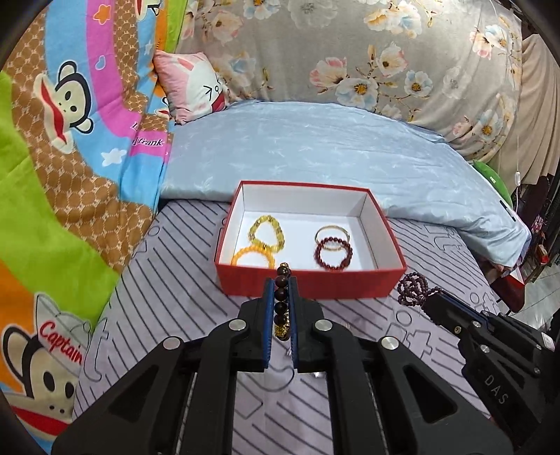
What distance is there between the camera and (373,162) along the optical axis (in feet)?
1.75

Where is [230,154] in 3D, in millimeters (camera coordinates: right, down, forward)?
(-122, -179, 500)

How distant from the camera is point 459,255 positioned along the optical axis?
1.095ft

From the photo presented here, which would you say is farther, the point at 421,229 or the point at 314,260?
the point at 421,229

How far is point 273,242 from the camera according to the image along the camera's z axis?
34.3 cm

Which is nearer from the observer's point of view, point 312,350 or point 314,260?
point 312,350

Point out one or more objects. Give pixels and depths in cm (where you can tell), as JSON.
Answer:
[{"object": "pink pillow", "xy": [196, 84], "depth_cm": 69.0}, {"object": "thin gold bangle", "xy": [333, 232]}, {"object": "blue quilt", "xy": [315, 151], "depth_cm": 55.1}, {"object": "cartoon blanket", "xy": [70, 140]}, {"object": "dark brown bead bracelet", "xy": [281, 300]}, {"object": "dark red bead bracelet", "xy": [333, 254]}]

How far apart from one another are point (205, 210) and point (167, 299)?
0.19 meters

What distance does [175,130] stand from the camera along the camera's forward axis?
0.66m

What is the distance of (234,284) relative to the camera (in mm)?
249

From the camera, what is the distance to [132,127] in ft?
1.36

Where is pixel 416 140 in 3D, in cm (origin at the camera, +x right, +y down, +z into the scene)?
(66.1, -42.1, 83.2)

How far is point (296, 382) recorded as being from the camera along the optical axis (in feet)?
0.62

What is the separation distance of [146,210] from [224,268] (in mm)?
251

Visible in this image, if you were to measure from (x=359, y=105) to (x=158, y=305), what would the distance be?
3.900ft

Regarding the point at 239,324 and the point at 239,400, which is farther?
the point at 239,400

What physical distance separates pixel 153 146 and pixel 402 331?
63.6 centimetres

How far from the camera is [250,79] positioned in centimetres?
89.2
